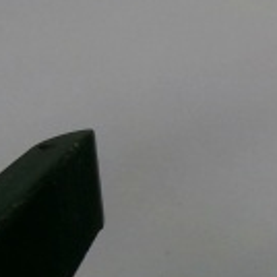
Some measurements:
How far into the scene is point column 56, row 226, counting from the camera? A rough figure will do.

around 8 cm

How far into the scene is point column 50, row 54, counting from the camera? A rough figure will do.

around 24 cm

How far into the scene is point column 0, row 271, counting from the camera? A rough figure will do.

around 7 cm

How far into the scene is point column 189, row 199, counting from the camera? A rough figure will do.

around 17 cm

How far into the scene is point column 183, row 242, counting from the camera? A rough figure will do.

around 16 cm

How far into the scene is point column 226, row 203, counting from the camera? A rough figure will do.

around 17 cm

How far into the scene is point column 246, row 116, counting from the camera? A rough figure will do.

around 20 cm

